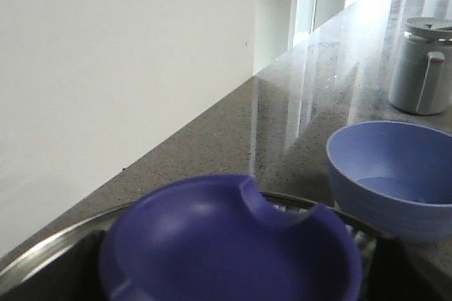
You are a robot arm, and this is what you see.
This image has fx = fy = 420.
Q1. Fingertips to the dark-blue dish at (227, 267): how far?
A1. Approximately 0.007 meters

